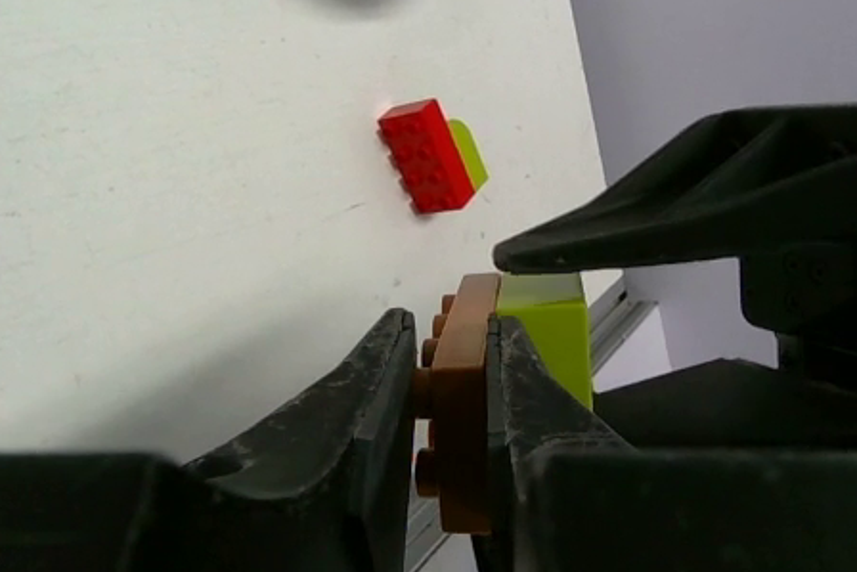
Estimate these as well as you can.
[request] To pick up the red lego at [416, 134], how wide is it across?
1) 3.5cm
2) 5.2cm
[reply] 1
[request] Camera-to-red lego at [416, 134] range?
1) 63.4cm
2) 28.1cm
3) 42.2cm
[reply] 3
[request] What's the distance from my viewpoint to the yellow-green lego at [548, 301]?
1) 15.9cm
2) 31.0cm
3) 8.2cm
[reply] 1
